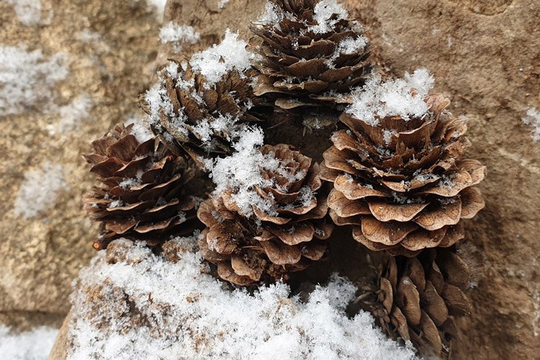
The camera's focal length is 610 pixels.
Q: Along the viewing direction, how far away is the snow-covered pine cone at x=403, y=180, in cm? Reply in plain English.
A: Estimated at 9.1 cm.
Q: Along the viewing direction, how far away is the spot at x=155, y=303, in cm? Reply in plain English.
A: Estimated at 10.3 cm.
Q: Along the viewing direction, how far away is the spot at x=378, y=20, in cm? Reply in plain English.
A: Estimated at 10.7 cm.
